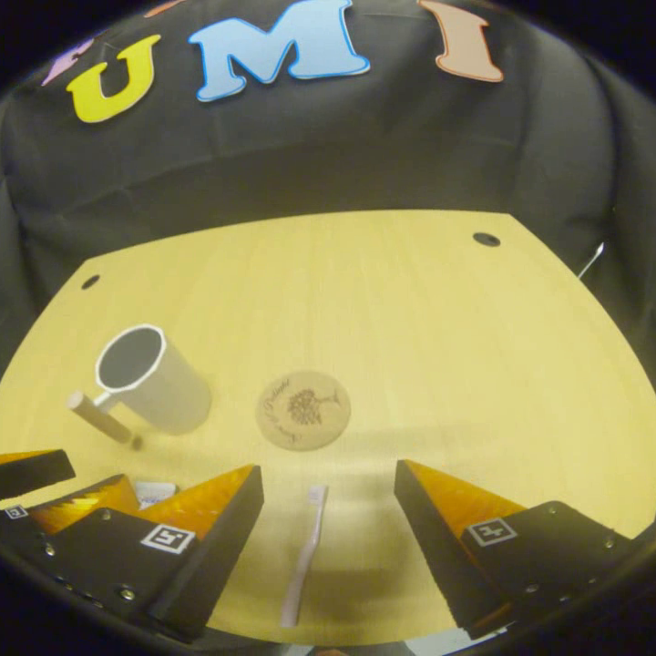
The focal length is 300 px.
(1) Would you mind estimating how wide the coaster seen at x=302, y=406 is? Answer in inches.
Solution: My estimate is 3.6 inches.
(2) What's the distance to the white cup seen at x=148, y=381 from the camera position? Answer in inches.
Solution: 7.8 inches or so.
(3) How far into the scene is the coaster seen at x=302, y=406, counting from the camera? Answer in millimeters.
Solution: Around 284 millimeters.
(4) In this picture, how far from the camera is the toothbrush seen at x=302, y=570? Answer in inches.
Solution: Close to 6.9 inches.
